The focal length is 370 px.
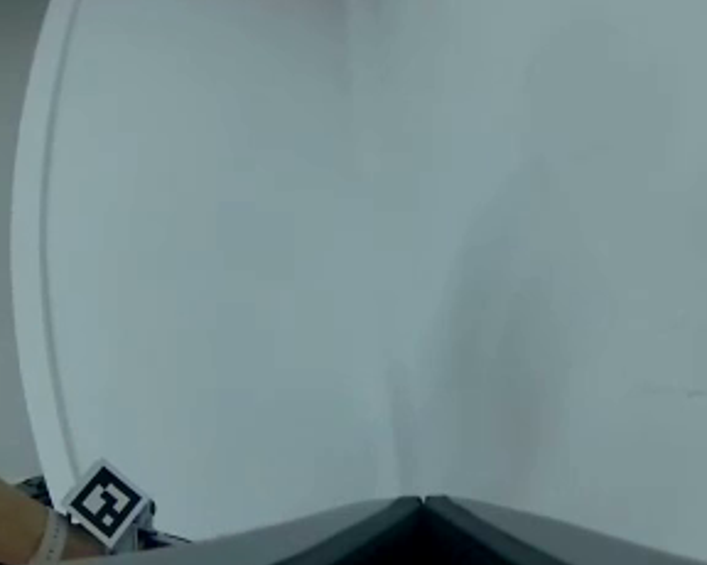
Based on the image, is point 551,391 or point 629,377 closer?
point 629,377

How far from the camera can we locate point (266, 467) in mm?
1022

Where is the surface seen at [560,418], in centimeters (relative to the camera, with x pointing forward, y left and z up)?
(50.1, -32.4, -21.4)

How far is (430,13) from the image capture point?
81.1 centimetres

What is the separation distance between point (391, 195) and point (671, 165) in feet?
2.45

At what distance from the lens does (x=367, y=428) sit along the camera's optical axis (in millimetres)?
1114

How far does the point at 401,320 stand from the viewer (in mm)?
1000

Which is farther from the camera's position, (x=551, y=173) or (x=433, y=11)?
(x=433, y=11)

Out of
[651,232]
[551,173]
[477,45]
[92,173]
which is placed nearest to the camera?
[651,232]

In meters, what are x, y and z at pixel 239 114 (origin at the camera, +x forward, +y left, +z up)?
(1.101, 0.355, 0.511)

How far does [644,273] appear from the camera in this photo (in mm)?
375

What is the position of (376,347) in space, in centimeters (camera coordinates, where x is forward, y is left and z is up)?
(114.7, -7.1, -20.3)

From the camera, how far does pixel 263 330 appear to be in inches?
41.91

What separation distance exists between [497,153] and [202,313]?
2.776 feet

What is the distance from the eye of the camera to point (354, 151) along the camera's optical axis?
1.19 metres

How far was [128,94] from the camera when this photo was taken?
1.01 m

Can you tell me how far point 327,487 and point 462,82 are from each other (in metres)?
1.15

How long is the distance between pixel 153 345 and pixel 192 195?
1.404 ft

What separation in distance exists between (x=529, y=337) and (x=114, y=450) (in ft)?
3.59

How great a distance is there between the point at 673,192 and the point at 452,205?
46.6 centimetres

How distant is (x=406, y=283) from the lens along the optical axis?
967 millimetres

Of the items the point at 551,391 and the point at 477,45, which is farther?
the point at 477,45

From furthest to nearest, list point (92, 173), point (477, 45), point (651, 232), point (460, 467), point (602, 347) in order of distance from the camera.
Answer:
point (92, 173) → point (460, 467) → point (477, 45) → point (602, 347) → point (651, 232)
